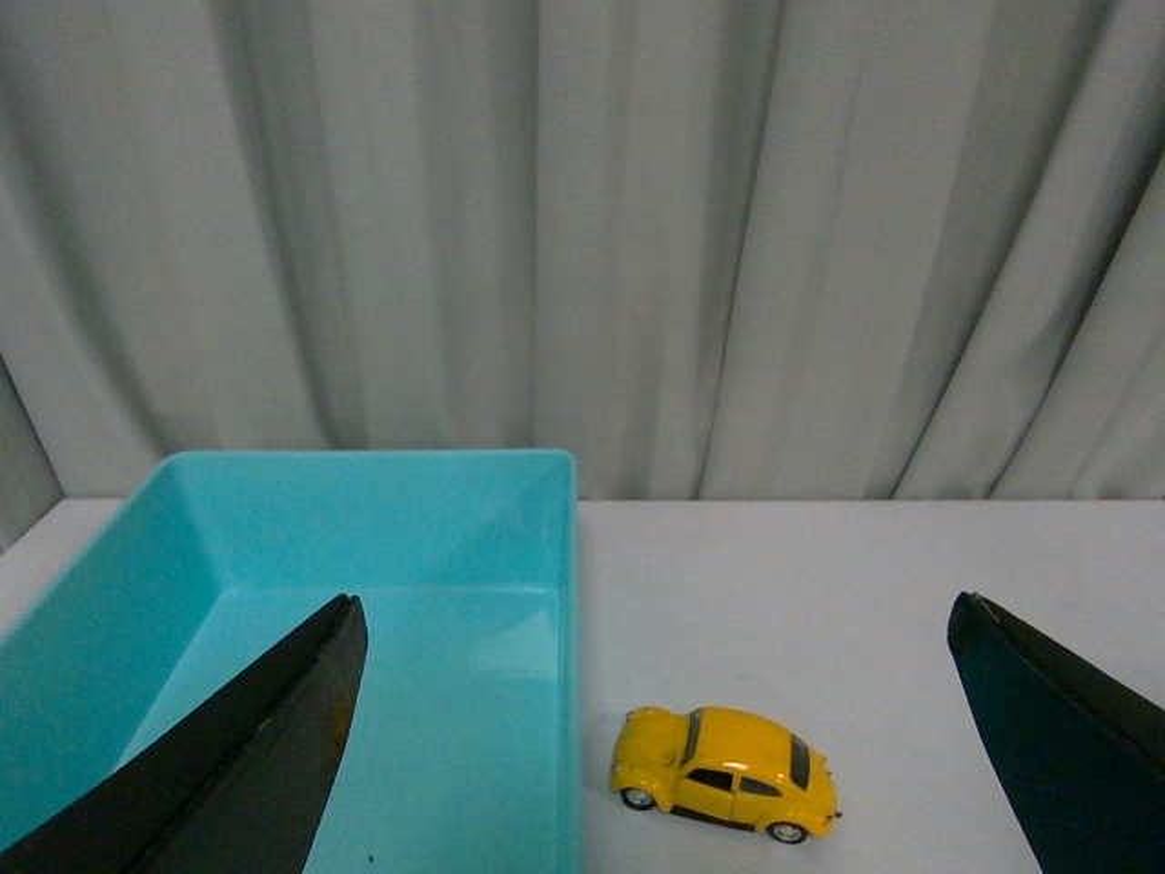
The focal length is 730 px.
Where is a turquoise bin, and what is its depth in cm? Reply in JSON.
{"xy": [570, 601], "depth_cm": 32.4}
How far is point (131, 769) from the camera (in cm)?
6.6
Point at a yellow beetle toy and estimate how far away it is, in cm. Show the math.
Location: (729, 771)
Opposite edges: (615, 742), (836, 794)
Span in the image = sqrt((836 - 615)^2 + (794 - 742)^2) = 227 px
Real span: about 10.5 cm
Distance = focal length * real span / span in the image = 730 * 10.5 / 227 = 33.8 cm
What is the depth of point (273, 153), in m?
0.419
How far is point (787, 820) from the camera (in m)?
0.326
